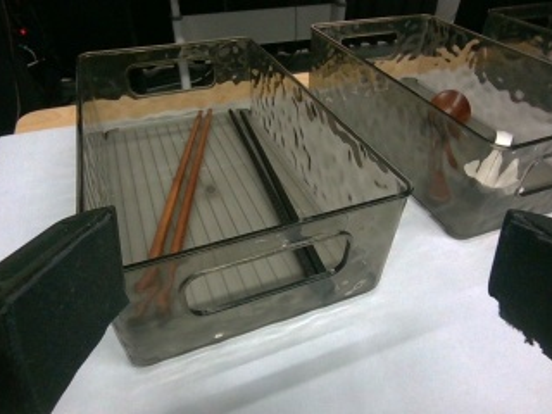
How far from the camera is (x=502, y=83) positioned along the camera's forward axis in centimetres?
36.9

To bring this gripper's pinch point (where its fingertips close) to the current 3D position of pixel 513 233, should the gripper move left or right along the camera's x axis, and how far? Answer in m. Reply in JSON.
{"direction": "right", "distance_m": 0.043}

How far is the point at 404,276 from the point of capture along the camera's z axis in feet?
0.787

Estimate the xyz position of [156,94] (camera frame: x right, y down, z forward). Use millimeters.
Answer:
(-118, -111, 366)

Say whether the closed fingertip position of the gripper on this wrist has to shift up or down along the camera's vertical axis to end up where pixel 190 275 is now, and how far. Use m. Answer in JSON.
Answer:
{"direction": "down", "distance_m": 0.021}

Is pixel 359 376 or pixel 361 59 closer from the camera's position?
pixel 359 376

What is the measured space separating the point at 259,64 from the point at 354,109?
9.7cm

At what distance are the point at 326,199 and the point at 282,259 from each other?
0.198ft

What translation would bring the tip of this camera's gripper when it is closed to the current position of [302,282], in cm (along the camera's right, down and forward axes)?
(0.6, 3.1, 8.2)

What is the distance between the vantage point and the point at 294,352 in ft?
0.654

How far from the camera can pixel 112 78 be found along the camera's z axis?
33.7 centimetres

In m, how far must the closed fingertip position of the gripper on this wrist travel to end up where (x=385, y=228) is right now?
0.092

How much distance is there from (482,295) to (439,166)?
0.090m

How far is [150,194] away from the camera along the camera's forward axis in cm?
29.3

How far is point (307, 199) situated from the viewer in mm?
291

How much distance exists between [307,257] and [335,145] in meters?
0.076

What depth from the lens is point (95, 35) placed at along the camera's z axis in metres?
1.600

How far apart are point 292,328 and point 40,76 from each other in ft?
5.761

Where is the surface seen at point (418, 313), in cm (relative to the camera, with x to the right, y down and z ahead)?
(8.3, 6.2, 22.0)

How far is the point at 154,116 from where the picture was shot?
0.376 meters

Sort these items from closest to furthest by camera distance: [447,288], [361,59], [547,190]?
1. [447,288]
2. [547,190]
3. [361,59]

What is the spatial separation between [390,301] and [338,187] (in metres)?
0.080

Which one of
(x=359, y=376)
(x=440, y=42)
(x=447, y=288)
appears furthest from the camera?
(x=440, y=42)

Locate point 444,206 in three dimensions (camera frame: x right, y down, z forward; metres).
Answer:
(0.119, -0.001, 0.267)

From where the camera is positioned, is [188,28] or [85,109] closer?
[85,109]

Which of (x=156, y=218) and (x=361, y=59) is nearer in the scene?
(x=156, y=218)

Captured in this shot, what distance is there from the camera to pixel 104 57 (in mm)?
323
